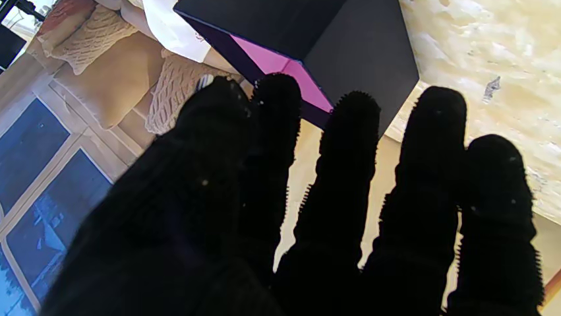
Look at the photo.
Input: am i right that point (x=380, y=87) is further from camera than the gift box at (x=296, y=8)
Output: Yes.
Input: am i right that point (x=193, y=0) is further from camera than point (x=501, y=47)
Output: Yes.
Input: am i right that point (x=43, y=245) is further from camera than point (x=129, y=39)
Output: No.
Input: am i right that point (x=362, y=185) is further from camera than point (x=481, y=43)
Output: No.
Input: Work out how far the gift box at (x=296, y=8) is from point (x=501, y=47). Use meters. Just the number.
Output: 0.114
